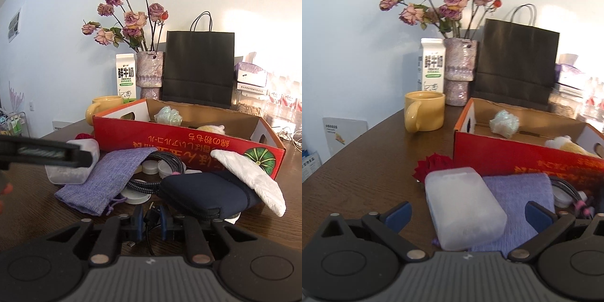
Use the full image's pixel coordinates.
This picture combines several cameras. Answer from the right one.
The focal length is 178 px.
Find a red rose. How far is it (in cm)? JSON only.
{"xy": [434, 164], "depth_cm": 22.9}
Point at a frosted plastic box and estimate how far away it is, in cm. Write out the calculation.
Pixel: (463, 207)
Opposite edges: (431, 216), (495, 197)
Size in the image = √((495 - 431)² + (216 - 197)²) = 67 px
Real size ≈ 6.3 cm
Distance from the camera = focal length × real size / size in the image = 178 × 6.3 / 67 = 16.7 cm
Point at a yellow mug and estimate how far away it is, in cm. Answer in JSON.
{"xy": [424, 111], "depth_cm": 36.6}
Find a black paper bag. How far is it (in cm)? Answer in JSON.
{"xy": [517, 64], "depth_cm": 50.6}
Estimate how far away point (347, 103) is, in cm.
79.1
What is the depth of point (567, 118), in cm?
41.4
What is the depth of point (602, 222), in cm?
7.2
